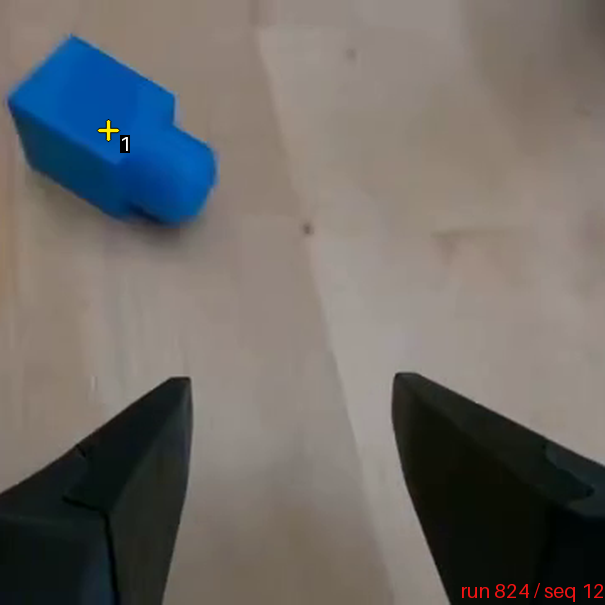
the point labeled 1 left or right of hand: Left
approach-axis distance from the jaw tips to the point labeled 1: 6.5 centimeters
